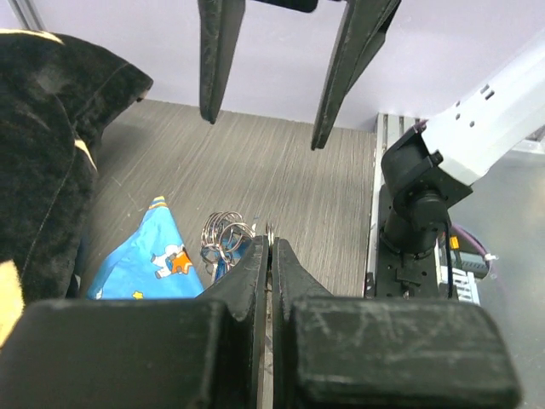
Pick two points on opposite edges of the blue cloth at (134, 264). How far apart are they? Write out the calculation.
True size ≈ 11.2 cm
Endpoints: (93, 283), (183, 243)
Size in pixels = √((183 - 93)² + (283 - 243)²) = 98 px
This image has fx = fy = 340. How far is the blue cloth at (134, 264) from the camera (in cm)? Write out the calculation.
Depth = focal length × true size / size in pixels = 340 × 11.2 / 98 = 38.9 cm
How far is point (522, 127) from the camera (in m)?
0.278
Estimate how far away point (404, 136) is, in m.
0.356
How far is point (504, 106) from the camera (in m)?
0.272
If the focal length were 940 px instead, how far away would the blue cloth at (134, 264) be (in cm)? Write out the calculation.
Depth = focal length × true size / size in pixels = 940 × 11.2 / 98 = 107.4 cm
